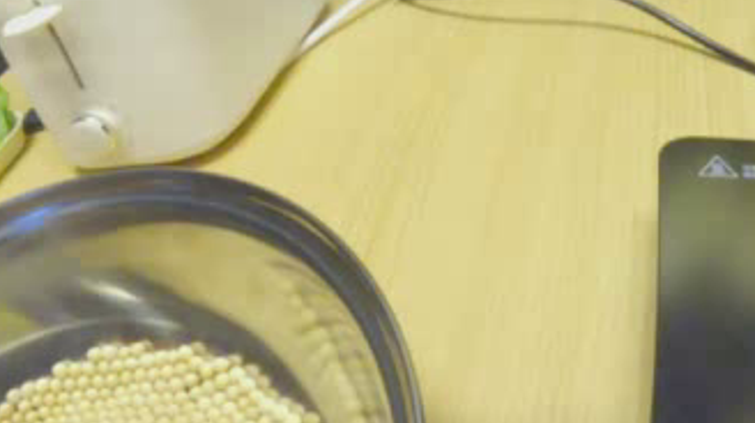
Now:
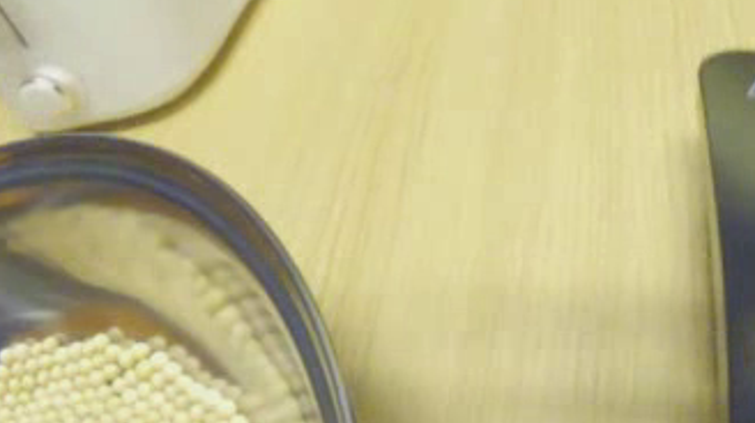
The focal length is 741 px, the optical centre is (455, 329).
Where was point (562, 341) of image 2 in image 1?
[524, 382]
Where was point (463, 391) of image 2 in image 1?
[434, 420]
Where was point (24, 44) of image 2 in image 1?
[80, 85]
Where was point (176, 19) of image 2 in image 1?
[217, 77]
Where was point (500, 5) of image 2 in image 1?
[504, 90]
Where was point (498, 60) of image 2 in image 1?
[496, 140]
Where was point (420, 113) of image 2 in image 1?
[422, 182]
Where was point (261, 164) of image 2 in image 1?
hidden
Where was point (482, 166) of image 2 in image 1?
[471, 231]
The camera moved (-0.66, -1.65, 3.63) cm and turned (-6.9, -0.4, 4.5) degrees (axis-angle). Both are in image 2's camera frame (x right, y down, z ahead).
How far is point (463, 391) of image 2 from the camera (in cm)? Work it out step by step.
Match in image 1: (434, 420)
Lens distortion: too large to triangulate
Depth by eye ≈ 22.5 cm
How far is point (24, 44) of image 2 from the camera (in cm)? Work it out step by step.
Match in image 1: (80, 85)
Lens distortion: too large to triangulate
Depth by eye ≈ 28.1 cm
